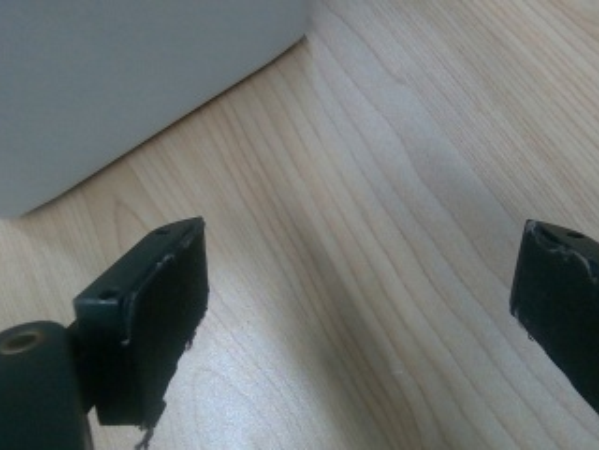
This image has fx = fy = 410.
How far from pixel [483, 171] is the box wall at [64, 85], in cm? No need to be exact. About 15 cm
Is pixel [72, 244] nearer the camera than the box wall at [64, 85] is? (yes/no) No
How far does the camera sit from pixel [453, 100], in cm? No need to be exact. About 17 cm
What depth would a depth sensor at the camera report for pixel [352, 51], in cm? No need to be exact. About 18 cm
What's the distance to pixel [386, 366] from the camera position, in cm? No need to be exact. About 15 cm
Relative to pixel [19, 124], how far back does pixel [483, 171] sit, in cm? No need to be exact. About 3 cm
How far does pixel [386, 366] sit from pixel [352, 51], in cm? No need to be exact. About 13 cm
